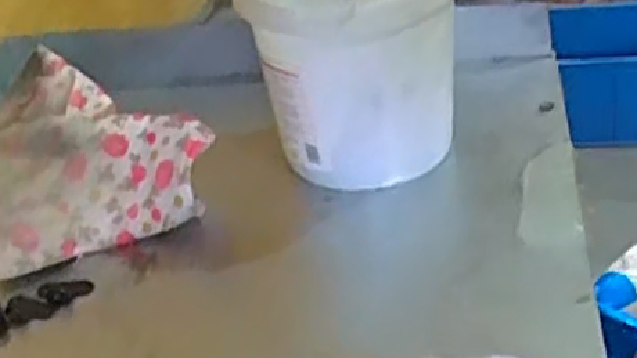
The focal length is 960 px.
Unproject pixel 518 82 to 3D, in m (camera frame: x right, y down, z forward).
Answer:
(0.134, -0.065, 0.635)

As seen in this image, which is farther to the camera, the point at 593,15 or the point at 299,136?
the point at 593,15

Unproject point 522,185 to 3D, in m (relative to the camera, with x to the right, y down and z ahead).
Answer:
(0.113, 0.004, 0.526)

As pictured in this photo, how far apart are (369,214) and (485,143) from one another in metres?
0.09

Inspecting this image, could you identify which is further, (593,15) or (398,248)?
(593,15)

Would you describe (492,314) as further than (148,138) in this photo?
No

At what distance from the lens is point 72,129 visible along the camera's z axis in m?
0.53

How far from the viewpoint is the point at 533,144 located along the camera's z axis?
555 millimetres

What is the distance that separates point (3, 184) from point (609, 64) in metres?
1.61

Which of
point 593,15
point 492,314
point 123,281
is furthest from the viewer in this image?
point 593,15

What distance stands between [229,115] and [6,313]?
0.23 metres

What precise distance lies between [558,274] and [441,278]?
0.06 metres

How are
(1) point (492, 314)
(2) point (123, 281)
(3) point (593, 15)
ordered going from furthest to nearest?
(3) point (593, 15) > (2) point (123, 281) > (1) point (492, 314)

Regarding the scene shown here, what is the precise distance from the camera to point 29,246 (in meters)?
0.50

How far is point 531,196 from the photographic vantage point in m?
0.52

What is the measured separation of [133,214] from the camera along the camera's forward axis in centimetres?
52.5

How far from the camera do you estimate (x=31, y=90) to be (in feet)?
1.97

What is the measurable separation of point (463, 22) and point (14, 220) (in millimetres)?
313

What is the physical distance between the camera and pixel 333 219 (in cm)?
52.8

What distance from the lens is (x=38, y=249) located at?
50.1 centimetres

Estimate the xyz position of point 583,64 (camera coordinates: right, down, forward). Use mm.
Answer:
(534, -232, 1911)

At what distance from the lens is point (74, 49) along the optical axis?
27.84 inches

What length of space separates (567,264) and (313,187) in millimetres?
154
